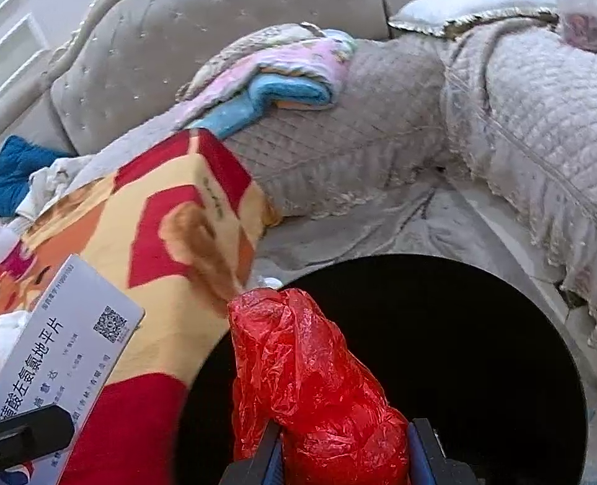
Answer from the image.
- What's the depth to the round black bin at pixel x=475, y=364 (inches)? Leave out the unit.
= 7.8
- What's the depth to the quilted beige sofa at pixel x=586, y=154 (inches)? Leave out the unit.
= 18.5
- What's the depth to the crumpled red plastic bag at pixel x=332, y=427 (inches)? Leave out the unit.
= 3.7
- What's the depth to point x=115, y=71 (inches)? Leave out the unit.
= 54.6
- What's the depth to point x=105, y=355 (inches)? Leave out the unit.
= 5.9
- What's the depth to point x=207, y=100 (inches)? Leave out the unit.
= 39.0
